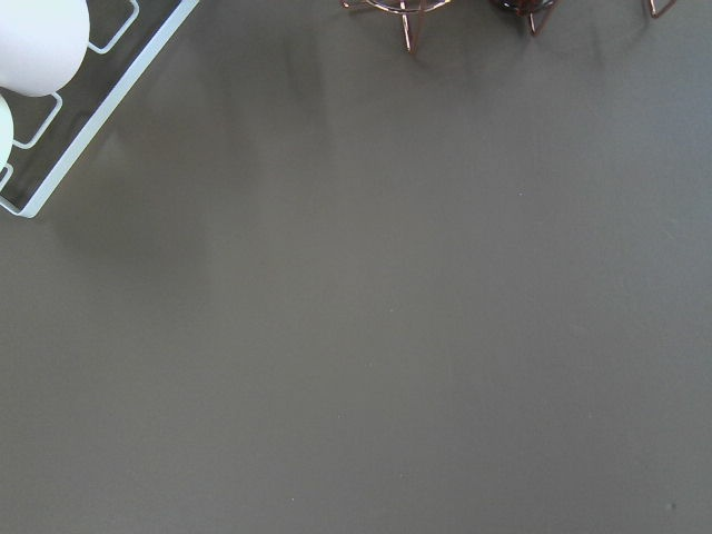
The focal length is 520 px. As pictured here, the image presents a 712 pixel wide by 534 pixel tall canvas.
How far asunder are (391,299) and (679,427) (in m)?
0.22

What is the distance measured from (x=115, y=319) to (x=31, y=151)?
0.14m

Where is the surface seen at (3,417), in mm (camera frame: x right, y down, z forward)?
(-252, 106, 368)

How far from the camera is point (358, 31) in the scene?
1.235 ft

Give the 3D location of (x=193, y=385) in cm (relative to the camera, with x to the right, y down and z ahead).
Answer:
(-11.6, 8.2, 36.6)

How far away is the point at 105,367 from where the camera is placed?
369 millimetres

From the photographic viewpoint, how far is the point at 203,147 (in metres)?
0.38

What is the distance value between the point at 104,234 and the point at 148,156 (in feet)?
0.21

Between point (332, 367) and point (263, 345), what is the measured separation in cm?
5.1

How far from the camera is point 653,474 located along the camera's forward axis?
355 mm

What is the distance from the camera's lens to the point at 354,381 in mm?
363

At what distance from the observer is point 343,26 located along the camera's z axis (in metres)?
0.38

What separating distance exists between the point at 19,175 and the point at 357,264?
0.25m

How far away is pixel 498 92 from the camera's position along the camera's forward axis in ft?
1.22

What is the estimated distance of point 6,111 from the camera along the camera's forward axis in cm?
29.1

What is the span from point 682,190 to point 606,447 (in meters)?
0.19

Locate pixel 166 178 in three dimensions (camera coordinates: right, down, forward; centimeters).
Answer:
(-13.8, -6.6, 37.4)

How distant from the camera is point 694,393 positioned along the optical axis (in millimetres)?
357
